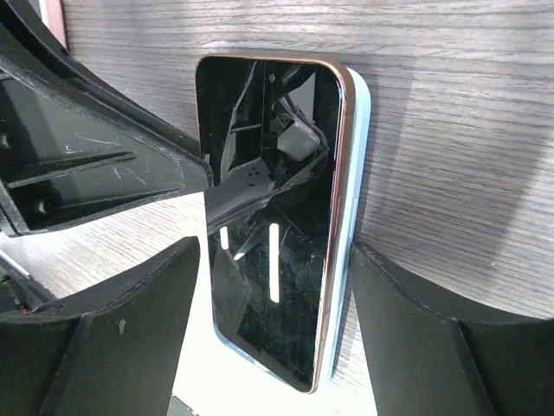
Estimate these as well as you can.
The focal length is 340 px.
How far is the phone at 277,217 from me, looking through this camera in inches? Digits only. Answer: 5.7
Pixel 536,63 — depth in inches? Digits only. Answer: 3.9
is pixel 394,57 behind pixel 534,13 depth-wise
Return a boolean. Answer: True
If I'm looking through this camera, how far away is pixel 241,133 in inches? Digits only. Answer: 5.6
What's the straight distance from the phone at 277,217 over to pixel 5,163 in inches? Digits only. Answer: 4.2
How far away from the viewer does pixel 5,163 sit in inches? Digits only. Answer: 5.1
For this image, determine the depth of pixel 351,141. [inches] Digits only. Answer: 4.7
